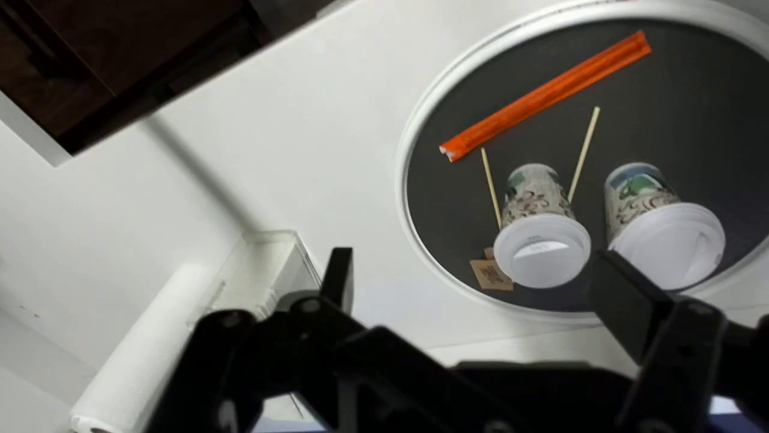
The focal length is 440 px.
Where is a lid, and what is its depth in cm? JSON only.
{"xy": [543, 242], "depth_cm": 41.3}
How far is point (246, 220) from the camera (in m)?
0.68
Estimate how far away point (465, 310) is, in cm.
72.7
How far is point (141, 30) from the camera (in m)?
1.01
